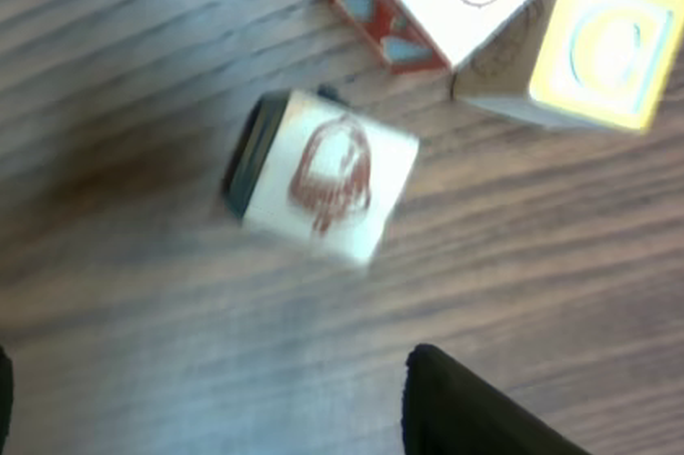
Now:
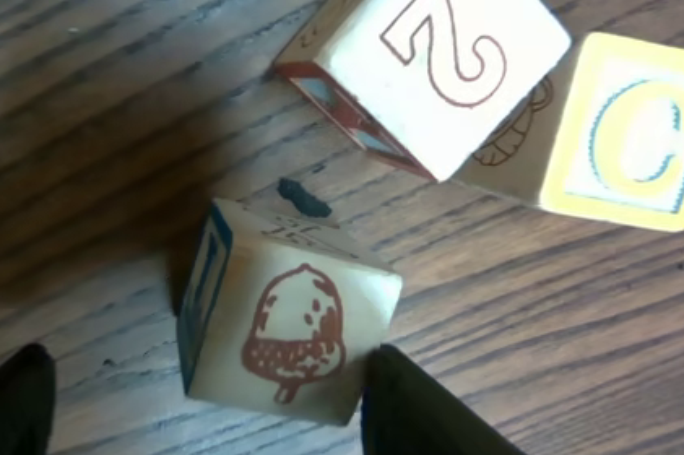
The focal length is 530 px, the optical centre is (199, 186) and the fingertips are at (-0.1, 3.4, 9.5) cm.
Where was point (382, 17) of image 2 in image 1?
out of view
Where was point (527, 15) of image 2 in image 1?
out of view
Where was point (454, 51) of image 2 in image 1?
out of view
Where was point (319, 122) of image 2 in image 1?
[355, 41]
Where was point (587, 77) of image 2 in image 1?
out of view
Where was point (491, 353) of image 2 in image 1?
[484, 258]
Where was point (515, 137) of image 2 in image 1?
[512, 48]
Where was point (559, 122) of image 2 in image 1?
[546, 29]
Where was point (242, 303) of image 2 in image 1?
[295, 140]
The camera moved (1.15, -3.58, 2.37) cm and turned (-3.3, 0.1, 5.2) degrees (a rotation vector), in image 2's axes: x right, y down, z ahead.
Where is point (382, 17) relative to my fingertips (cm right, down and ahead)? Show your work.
Match in image 1: out of view, so can't triangulate
Estimated depth ≈ 7.8 cm
Right of the camera = (x − centre x) × depth ÷ focal length = (382 − 199) × 7.8 ÷ 530 = 2.7 cm
Down from the camera = (y − centre y) × depth ÷ focal length = (17 − 186) × 7.8 ÷ 530 = -2.5 cm
From the fingertips = (right, down, depth) − fingertips = (2.7, -2.5, 7.8) − (-0.1, 3.4, 9.5) = (2.8, -5.9, -1.7) cm
Is that point where the fingertips would close? no
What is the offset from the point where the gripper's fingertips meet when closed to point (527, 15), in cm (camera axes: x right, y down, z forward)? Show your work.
Match in image 1: out of view, so can't triangulate
Estimated depth ≈ 8.0 cm
Right of the camera = (x − centre x) × depth ÷ focal length = (527 − 199) × 8.0 ÷ 530 = 5.0 cm
Down from the camera = (y − centre y) × depth ÷ focal length = (15 − 186) × 8.0 ÷ 530 = -2.6 cm
From the fingertips = (right, down, depth) − fingertips = (5.0, -2.6, 8.0) − (-0.1, 3.4, 9.5) = (5.1, -6.0, -1.5) cm
Is that point where the fingertips would close? no
